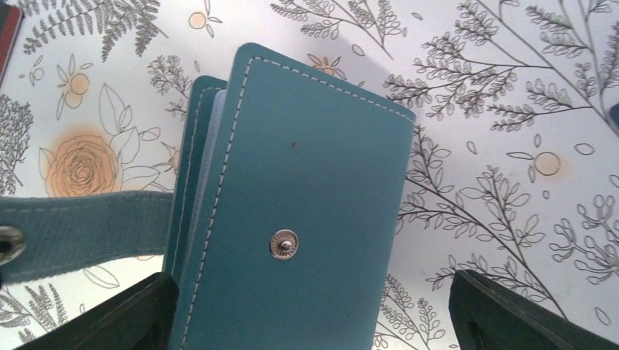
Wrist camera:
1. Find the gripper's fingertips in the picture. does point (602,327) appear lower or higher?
Lower
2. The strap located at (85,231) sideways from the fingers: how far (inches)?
2 inches to the left
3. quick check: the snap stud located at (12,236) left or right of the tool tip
Left
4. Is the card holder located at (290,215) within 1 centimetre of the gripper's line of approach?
No
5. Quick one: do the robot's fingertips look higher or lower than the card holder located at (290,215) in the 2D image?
Lower
